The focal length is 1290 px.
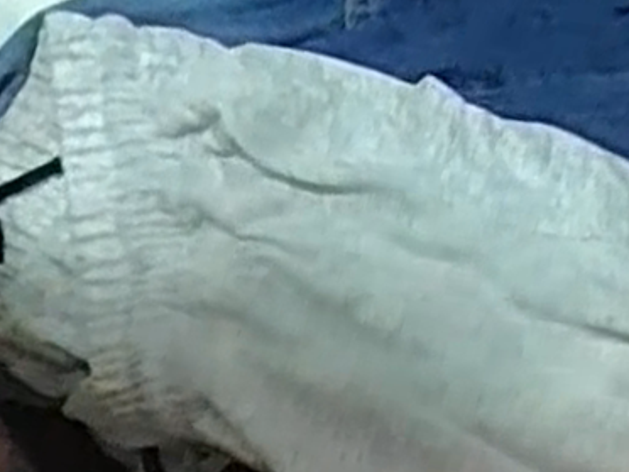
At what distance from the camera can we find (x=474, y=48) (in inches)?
18.49

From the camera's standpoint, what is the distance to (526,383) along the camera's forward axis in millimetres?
402

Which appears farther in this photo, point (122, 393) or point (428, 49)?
point (428, 49)

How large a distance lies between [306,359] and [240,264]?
4.2 centimetres

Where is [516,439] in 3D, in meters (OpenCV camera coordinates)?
(0.063, 0.064, 0.399)

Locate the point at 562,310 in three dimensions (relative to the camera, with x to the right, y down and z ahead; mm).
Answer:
(81, 24, 415)

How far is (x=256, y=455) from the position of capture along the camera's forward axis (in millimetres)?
397

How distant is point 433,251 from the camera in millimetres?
427

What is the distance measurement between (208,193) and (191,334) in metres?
0.050

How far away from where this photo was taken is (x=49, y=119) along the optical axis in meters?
0.461

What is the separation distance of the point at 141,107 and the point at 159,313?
0.071 m

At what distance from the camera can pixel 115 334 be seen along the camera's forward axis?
0.429 metres

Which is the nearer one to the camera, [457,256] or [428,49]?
[457,256]

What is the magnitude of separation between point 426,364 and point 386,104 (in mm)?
99

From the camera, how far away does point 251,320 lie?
413 millimetres

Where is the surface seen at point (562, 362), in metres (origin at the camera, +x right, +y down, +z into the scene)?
(0.079, 0.040, 0.405)

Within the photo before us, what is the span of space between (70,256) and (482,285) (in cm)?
14.1

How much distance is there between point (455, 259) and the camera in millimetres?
424

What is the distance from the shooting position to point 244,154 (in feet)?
1.427

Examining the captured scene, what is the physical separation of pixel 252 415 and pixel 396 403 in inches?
1.76
